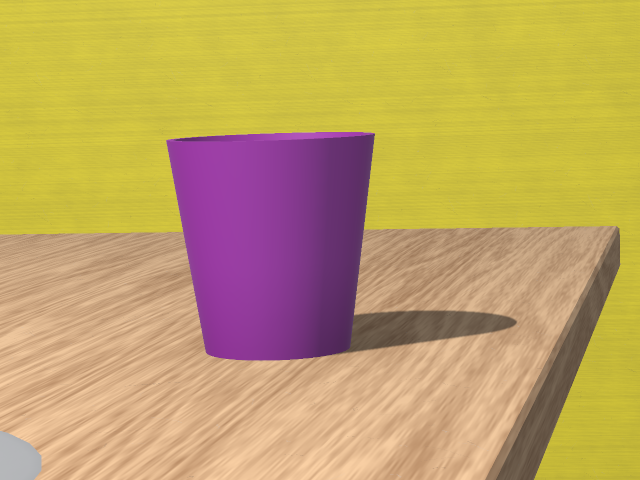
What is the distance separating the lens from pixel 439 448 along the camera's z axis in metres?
0.546

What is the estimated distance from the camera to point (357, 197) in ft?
2.395

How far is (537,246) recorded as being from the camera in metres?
1.148

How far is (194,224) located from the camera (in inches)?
28.64

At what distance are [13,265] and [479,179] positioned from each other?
2.168 meters

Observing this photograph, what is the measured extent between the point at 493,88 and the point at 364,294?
2336 millimetres

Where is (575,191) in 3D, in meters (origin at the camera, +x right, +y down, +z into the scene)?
(0.458, -0.087, 3.232)

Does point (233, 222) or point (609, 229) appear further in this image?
point (609, 229)

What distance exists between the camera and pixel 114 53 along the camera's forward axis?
3288 millimetres

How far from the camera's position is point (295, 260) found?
2.348ft

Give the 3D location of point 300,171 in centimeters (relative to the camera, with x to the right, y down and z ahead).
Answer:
(-0.8, -2.7, 70.8)

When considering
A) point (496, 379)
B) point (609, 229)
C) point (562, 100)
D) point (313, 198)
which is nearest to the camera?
point (496, 379)

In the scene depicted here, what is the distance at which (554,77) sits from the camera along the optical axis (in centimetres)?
321.6

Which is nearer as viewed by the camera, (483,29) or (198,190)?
(198,190)

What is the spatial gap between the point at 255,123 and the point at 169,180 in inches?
7.50

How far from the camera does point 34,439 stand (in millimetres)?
580

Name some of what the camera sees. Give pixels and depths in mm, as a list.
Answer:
- cup (274, 238): 712 mm

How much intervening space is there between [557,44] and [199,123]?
2.170ft
